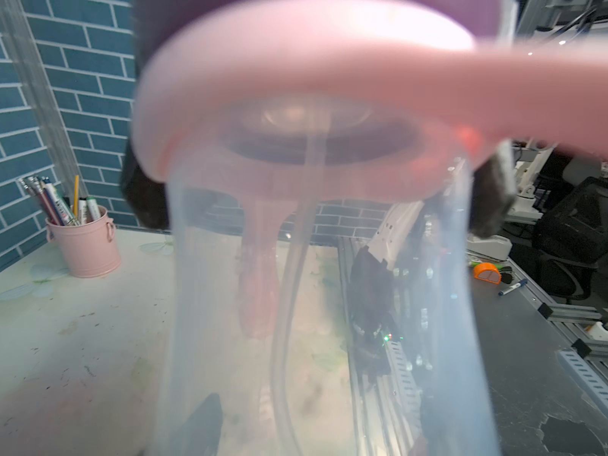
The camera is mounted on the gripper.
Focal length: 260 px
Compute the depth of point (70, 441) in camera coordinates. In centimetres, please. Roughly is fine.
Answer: 32 cm
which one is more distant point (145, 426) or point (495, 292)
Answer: point (495, 292)
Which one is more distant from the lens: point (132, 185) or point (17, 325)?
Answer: point (17, 325)
